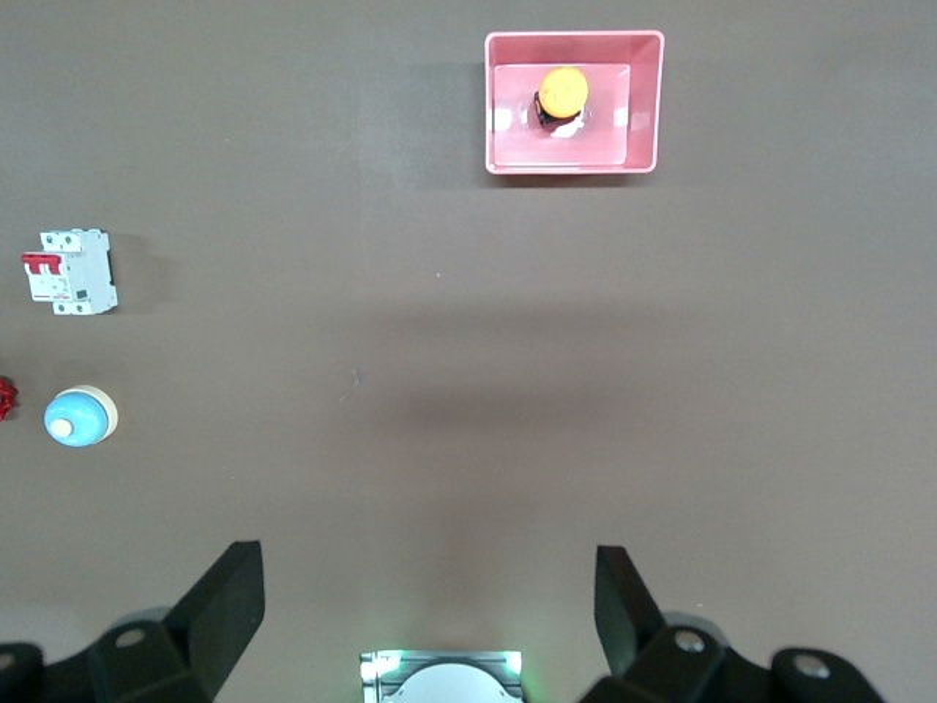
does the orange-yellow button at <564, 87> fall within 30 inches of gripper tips Yes.
